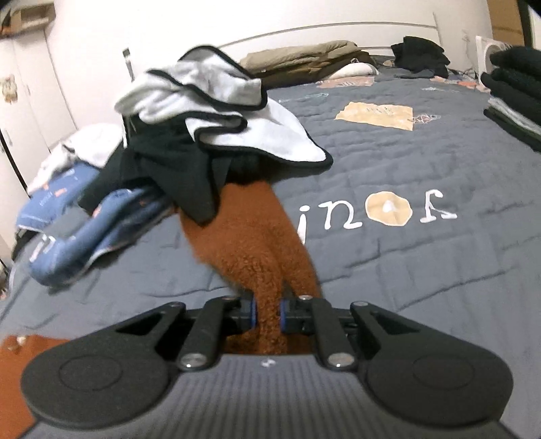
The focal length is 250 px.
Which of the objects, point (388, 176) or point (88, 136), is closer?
point (388, 176)

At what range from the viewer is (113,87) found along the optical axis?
1.46m

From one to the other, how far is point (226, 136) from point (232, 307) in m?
0.29

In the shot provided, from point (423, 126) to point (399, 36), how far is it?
3.761 feet

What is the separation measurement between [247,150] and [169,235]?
15.7 cm

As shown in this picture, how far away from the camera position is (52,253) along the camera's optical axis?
260 mm

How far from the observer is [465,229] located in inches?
8.45

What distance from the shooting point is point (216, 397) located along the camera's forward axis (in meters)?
0.04

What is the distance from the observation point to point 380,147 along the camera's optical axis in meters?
0.39

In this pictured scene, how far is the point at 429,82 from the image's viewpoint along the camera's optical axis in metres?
0.81

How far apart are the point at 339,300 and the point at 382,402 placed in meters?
0.16

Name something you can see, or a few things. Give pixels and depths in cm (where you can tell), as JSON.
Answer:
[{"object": "grey quilt", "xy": [406, 162], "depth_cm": 34.1}, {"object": "rust-brown fleece garment", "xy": [243, 233]}]

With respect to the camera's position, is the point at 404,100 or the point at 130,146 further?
the point at 404,100

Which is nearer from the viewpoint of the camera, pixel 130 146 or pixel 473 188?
pixel 473 188

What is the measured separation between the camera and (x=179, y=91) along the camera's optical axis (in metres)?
0.33

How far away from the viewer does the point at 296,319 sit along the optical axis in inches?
3.39

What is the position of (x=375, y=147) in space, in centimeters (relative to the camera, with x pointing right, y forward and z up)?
(18.2, 39.9, 12.6)

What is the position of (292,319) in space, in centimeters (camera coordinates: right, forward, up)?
(0.8, 8.6, -3.7)
